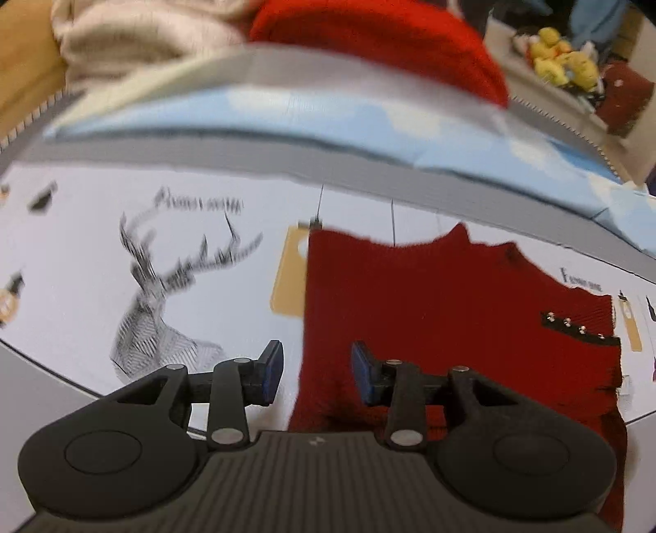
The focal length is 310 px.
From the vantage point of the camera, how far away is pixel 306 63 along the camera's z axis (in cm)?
45.3

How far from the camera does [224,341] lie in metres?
0.263

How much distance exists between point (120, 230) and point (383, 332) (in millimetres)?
322

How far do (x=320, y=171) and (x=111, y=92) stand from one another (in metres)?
0.472

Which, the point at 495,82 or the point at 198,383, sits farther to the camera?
the point at 495,82

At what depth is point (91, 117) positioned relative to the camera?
409 millimetres

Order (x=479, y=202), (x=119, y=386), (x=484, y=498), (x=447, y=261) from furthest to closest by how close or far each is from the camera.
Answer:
(x=479, y=202), (x=447, y=261), (x=119, y=386), (x=484, y=498)

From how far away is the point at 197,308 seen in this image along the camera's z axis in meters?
0.276

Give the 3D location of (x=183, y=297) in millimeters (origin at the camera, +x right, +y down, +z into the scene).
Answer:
(-134, 23, 280)

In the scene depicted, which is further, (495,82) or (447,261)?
(495,82)

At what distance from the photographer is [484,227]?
39.8 centimetres

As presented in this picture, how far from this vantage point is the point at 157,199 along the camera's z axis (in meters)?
0.347

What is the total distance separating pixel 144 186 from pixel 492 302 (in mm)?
463

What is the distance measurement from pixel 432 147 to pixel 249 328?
42.4 cm

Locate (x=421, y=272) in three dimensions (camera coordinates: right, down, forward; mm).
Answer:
(109, -2, 315)

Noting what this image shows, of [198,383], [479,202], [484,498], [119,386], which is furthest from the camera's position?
[479,202]

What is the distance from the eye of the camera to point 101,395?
0.696 ft

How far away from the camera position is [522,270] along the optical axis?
0.341 m

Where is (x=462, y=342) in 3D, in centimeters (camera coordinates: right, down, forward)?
(14.1, 6.8, 27.5)

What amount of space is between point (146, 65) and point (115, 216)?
407mm

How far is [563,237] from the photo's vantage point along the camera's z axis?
0.422 metres

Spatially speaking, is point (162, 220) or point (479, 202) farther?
point (479, 202)

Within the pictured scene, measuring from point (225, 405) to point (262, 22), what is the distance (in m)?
0.602
